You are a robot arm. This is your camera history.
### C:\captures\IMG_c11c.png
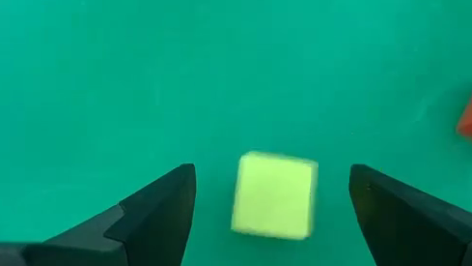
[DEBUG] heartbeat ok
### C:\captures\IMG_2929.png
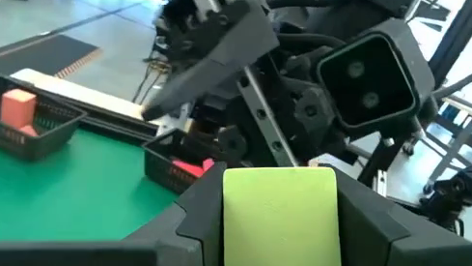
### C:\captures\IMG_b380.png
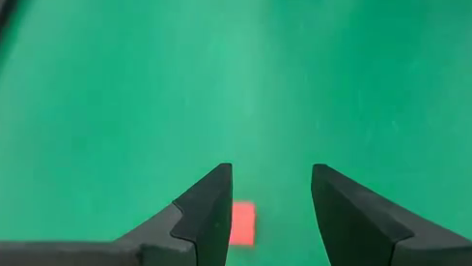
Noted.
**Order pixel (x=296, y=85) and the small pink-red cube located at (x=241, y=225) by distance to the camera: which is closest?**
small pink-red cube located at (x=241, y=225)

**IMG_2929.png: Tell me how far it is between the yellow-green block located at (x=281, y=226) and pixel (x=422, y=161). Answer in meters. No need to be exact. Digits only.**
4.28

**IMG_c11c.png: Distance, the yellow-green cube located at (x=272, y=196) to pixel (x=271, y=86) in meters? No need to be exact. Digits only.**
0.06

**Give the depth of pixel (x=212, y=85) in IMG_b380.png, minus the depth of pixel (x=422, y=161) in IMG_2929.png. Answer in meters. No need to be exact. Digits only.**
-3.38

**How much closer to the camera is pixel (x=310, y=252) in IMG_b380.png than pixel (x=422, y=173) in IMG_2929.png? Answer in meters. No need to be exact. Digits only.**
3.07

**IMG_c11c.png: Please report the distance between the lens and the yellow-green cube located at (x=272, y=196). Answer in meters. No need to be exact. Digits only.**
0.13

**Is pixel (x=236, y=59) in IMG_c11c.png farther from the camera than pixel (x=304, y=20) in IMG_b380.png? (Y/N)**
N

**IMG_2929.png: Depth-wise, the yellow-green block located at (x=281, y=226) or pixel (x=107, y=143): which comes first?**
yellow-green block located at (x=281, y=226)

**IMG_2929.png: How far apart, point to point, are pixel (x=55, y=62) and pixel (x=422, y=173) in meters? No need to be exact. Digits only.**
3.79

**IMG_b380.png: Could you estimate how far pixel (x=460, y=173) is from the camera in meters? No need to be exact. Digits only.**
0.28

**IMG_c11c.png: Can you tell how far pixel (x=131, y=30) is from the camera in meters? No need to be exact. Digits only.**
0.17

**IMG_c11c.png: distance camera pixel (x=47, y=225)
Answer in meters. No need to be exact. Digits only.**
0.15

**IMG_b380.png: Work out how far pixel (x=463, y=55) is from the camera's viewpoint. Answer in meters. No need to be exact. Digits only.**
0.33

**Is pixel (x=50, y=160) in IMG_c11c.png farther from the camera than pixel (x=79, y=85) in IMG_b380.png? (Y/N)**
N

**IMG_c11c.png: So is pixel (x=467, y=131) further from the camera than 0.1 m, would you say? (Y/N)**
Y

